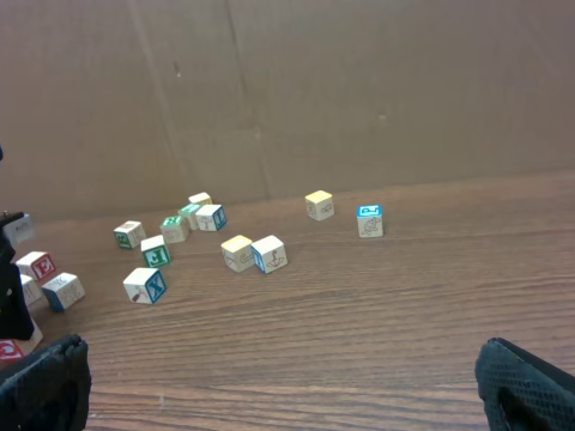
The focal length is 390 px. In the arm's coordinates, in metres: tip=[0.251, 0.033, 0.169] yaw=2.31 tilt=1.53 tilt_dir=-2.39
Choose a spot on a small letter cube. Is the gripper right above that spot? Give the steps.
Small letter cube: pixel (236, 249)
Going straight down, the gripper lands: below the image
Error right in the image: about -0.098 m
Error up in the image: about 0.325 m
Image right, in the arm's axes = (cos(yaw), sin(yaw)) = (cos(2.31), sin(2.31)) = (-0.674, 0.739)
Image up, in the arm's axes = (-sin(yaw), cos(yaw)) = (-0.739, -0.674)
Move = error right * image right + error up * image up = -0.098 * (-0.674, 0.739) + 0.325 * (-0.739, -0.674) = (-0.174, -0.291) m
Goal = tip + move = (0.251, 0.033) + (-0.174, -0.291) = (0.077, -0.258) m
Length of the move = sqrt((-0.174)^2 + (-0.291)^2) = 0.339 m
Lined up (within 0.02 m)? 0.339 >= 0.02, so no
